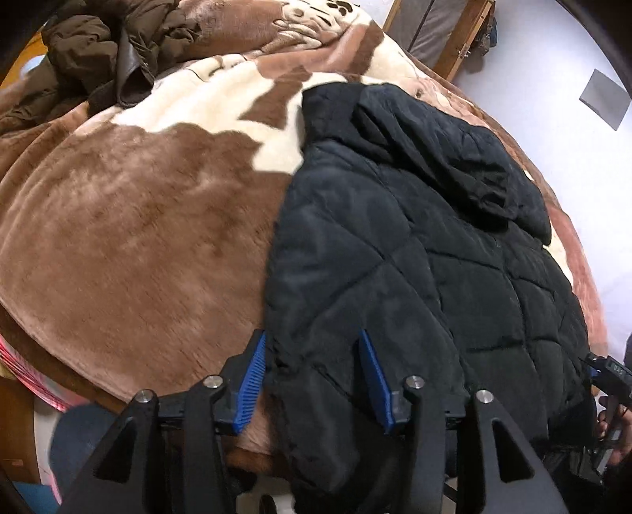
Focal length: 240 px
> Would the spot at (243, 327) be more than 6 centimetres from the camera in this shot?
yes
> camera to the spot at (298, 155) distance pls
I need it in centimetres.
26.5 centimetres
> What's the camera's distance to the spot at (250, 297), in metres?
0.145 metres
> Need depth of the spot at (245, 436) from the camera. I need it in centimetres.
10.5 centimetres
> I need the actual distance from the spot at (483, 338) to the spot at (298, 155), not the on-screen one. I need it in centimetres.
26.9 centimetres
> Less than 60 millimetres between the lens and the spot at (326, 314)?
no
